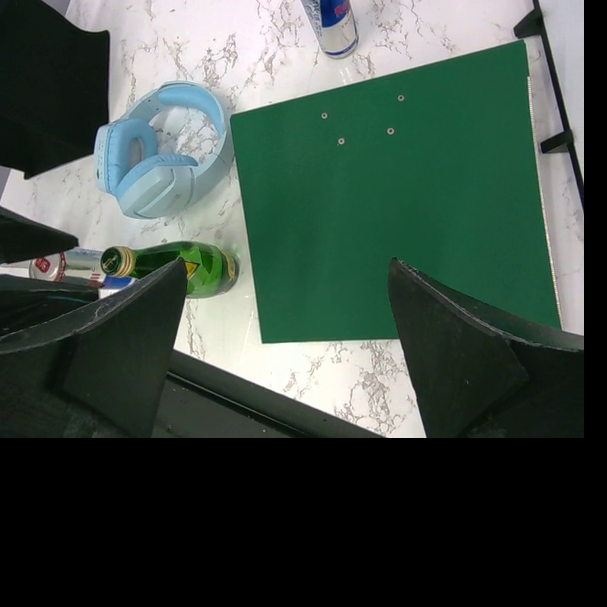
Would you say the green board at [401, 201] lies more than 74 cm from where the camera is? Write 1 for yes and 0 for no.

0

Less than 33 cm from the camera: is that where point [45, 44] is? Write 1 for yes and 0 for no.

0

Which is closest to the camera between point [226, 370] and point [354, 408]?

point [354, 408]

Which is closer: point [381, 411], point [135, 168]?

point [381, 411]

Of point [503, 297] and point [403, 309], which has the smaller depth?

point [403, 309]

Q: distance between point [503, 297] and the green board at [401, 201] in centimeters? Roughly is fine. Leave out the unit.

14

